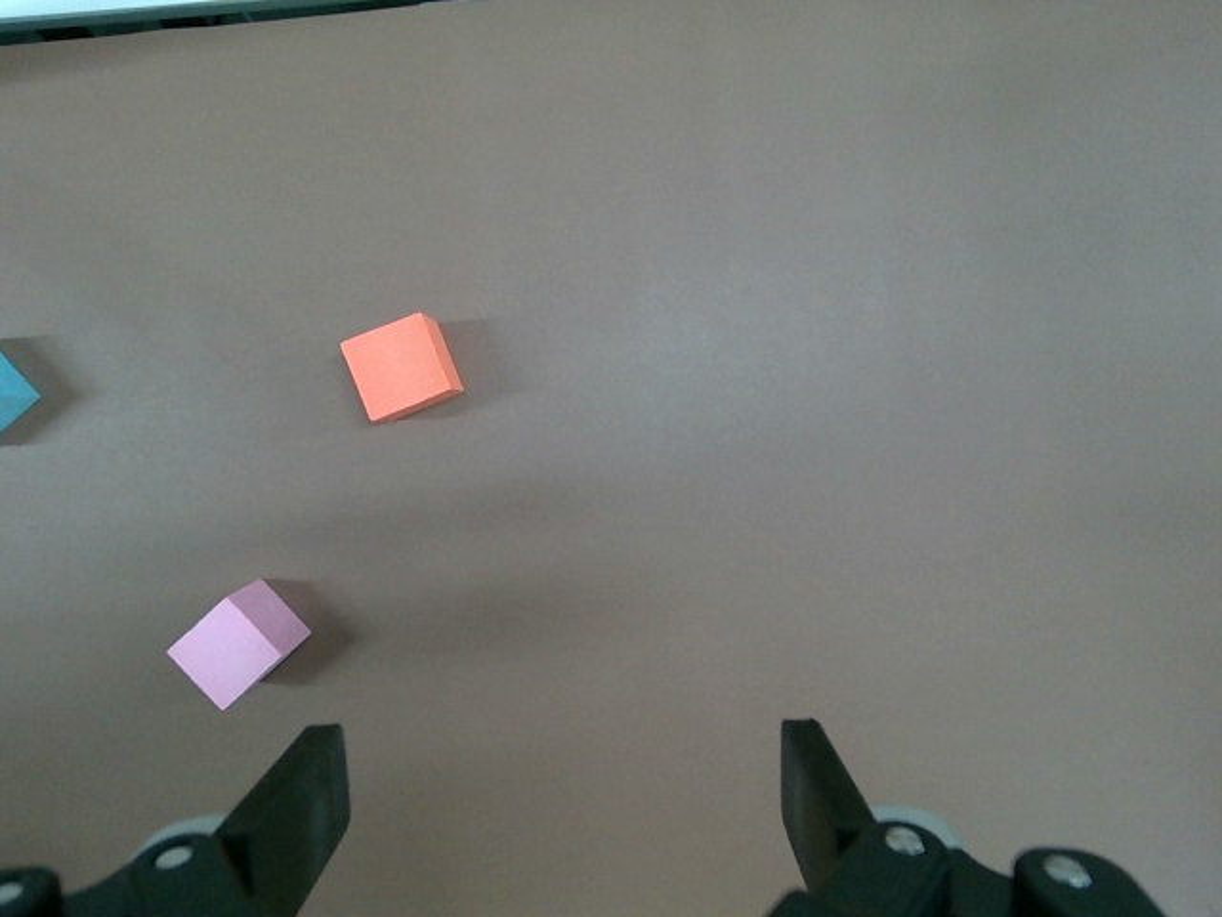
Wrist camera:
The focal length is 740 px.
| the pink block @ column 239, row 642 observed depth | 20.5 in. |
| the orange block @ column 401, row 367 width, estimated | 2.8 in. |
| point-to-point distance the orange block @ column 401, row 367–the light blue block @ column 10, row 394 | 12.1 in. |
